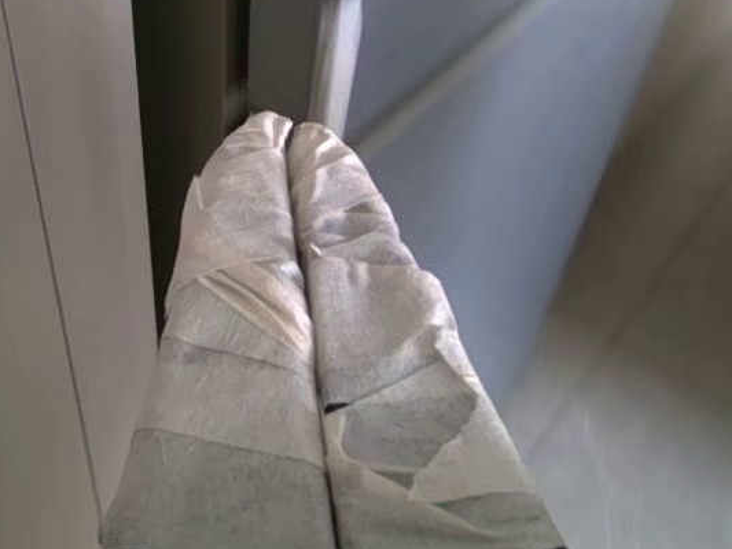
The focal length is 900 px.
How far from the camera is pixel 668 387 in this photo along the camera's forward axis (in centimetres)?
139.9

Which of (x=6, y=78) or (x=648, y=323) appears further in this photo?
(x=648, y=323)

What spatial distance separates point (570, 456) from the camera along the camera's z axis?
51.47 inches

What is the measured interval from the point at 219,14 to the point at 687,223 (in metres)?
1.33

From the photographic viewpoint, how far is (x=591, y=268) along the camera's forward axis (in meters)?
1.51

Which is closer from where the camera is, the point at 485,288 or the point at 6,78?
the point at 6,78

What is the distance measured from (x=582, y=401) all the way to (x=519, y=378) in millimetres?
91

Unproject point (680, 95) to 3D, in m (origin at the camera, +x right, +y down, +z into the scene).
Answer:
(0.581, -0.345, 1.804)

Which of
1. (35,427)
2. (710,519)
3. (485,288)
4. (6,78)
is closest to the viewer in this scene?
(6,78)

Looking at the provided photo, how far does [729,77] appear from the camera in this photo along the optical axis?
73.22 inches

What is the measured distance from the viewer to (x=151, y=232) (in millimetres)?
522

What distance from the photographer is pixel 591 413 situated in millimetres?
1354

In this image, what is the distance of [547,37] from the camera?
644 millimetres

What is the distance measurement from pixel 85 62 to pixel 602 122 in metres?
0.65

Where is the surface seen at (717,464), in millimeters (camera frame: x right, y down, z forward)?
(460, 251, 1334)

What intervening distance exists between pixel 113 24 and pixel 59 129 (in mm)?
55

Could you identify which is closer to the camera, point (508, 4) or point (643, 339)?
point (508, 4)

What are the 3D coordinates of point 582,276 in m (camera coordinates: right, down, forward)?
(0.329, -0.002, 1.494)

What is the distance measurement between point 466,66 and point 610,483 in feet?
2.91

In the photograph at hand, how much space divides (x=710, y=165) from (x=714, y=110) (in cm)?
15.2

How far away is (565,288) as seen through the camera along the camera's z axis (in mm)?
1484

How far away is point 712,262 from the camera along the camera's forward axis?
1.56 meters

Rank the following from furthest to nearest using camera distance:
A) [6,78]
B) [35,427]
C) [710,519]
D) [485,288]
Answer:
[710,519] > [485,288] > [35,427] > [6,78]
